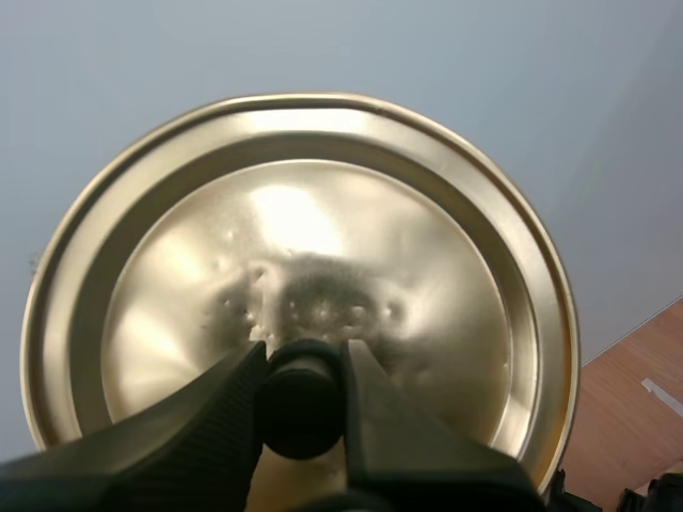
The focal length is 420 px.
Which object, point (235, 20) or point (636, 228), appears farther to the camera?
point (636, 228)

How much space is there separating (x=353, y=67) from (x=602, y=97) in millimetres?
231

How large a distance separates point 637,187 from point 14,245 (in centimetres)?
54.7

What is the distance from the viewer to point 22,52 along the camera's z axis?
0.721ft

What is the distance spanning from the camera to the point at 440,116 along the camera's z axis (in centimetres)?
31.0

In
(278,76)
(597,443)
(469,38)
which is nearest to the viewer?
(278,76)

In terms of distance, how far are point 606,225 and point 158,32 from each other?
0.451m

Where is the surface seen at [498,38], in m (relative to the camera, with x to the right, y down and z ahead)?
(0.109, -0.157, 0.299)

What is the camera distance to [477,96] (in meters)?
0.315

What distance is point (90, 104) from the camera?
0.783 ft

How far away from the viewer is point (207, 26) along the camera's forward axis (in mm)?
239

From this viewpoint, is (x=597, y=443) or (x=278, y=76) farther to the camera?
(x=597, y=443)

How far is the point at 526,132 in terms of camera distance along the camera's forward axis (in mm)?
346

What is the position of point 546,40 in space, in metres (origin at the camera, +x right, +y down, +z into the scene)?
(0.150, -0.164, 0.312)

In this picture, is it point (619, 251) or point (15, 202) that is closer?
point (15, 202)

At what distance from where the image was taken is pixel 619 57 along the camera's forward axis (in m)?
0.341

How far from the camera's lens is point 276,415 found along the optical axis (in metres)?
0.110

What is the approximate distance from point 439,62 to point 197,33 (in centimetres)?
16.1

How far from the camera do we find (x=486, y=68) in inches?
12.05

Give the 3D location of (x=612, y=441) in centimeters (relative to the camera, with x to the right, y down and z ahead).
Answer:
(32.3, 22.9, 50.5)

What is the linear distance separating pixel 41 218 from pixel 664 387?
672 millimetres

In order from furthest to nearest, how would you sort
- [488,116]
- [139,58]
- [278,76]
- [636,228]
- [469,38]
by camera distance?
[636,228] → [488,116] → [469,38] → [278,76] → [139,58]

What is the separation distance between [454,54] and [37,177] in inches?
11.15
